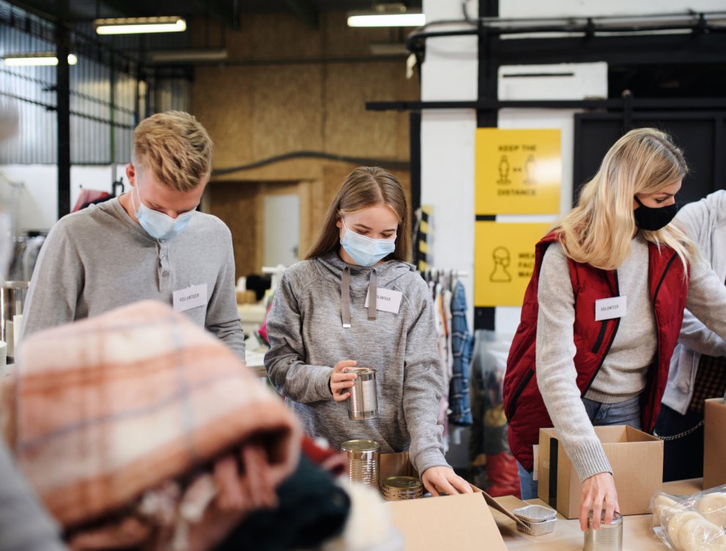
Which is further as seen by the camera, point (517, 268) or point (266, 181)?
point (266, 181)

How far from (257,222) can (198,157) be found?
9166 mm

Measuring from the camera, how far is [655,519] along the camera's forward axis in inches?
61.1

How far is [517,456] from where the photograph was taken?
6.49 ft

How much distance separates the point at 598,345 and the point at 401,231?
2.11 ft

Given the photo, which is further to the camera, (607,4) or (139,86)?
(139,86)

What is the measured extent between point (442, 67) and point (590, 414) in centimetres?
297

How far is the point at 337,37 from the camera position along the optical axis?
10.1m

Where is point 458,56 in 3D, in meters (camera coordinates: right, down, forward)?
(0.62, -1.42, 4.21)

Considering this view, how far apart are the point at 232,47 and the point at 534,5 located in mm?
7223

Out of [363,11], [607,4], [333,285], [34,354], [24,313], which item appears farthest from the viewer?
[363,11]

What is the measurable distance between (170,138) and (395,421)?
0.96 metres

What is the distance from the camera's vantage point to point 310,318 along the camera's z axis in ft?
6.05

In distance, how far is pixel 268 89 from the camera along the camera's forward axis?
10.3 metres

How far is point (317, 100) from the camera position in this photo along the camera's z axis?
10.1 metres

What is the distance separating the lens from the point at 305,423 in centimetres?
183

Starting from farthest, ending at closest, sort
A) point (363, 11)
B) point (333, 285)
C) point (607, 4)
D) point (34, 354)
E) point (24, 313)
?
point (363, 11)
point (607, 4)
point (333, 285)
point (24, 313)
point (34, 354)

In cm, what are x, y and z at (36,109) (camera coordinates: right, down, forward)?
(-485, -247, 964)

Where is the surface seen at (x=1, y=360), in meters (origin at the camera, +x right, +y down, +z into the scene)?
(-0.84, 0.20, 1.51)

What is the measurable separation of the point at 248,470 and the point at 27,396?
19 cm

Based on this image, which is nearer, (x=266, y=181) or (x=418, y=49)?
(x=418, y=49)

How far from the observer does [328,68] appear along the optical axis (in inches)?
399

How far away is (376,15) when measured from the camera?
24.5 ft
